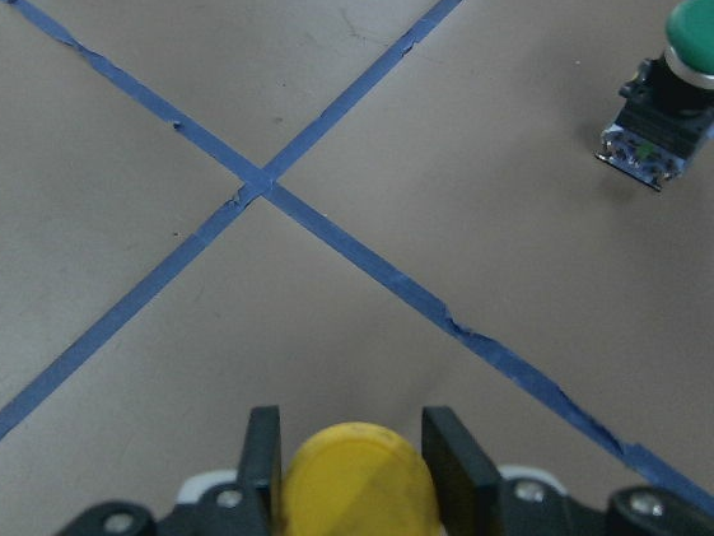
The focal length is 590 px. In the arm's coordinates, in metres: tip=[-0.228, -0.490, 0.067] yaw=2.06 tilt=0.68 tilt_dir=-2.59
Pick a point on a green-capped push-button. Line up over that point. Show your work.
Green-capped push-button: at (663, 103)
Going straight down, the gripper lands at: (352, 443)
Gap right in the picture ≈ 0.131 m
Gap up in the picture ≈ 0.131 m
Picture right, in the arm's axes = (cos(yaw), sin(yaw)) = (cos(2.06), sin(2.06)) = (-0.470, 0.883)
Picture up, in the arm's axes = (-sin(yaw), cos(yaw)) = (-0.883, -0.470)
Move = gap right × picture right + gap up × picture up = 0.131 × (-0.470, 0.883) + 0.131 × (-0.883, -0.470) = (-0.177, 0.054) m
Goal = tip + move = (-0.228, -0.490) + (-0.177, 0.054) = (-0.405, -0.436) m
Distance to move = √((-0.177)² + 0.054²) = 0.185 m
Lined up to begin with (within 0.02 m)? 0.185 ≥ 0.02, so no
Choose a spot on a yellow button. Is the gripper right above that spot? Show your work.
Yellow button: at (358, 485)
Going straight down, the gripper lands at: (352, 443)
Gap right in the picture ≈ 0.001 m
Gap up in the picture ≈ -0.014 m
Picture right, in the arm's axes = (cos(yaw), sin(yaw)) = (cos(2.06), sin(2.06)) = (-0.470, 0.883)
Picture up, in the arm's axes = (-sin(yaw), cos(yaw)) = (-0.883, -0.470)
Move = gap right × picture right + gap up × picture up = 0.001 × (-0.470, 0.883) + (-0.014) × (-0.883, -0.470) = (0.012, 0.007) m
Goal = tip + move = (-0.228, -0.490) + (0.012, 0.007) = (-0.216, -0.483) m
Distance to move = √(0.012² + 0.007²) = 0.014 m
Lined up (within 0.02 m)? 0.014 < 0.02, so yes
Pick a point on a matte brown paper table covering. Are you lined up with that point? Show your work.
Matte brown paper table covering: at (154, 79)
Going straight down, the gripper lands at: (352, 443)
Gap right in the picture ≈ -0.098 m
Gap up in the picture ≈ 0.207 m
Picture right, in the arm's axes = (cos(yaw), sin(yaw)) = (cos(2.06), sin(2.06)) = (-0.470, 0.883)
Picture up, in the arm's axes = (-sin(yaw), cos(yaw)) = (-0.883, -0.470)
Move = gap right × picture right + gap up × picture up = -0.098 × (-0.470, 0.883) + 0.207 × (-0.883, -0.470) = (-0.137, -0.184) m
Goal = tip + move = (-0.228, -0.490) + (-0.137, -0.184) = (-0.365, -0.674) m
Distance to move = √((-0.137)² + (-0.184)²) = 0.229 m
Lined up (within 0.02 m)? 0.229 ≥ 0.02, so no
